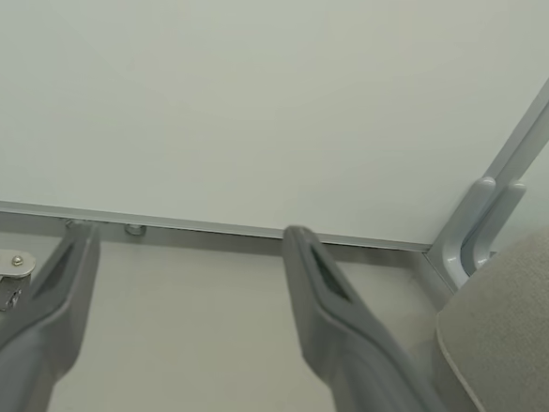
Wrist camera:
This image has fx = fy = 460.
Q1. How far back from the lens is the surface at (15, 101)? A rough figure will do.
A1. 0.55 m

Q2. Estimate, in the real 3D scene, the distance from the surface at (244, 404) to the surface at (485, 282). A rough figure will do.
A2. 0.34 m

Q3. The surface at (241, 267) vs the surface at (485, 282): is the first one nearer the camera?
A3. no

